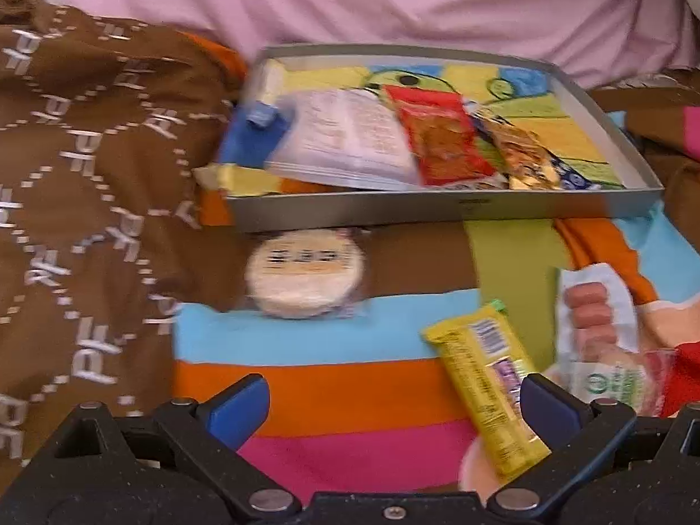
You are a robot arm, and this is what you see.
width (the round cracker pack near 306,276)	0.077 metres
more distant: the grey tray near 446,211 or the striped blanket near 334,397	the grey tray
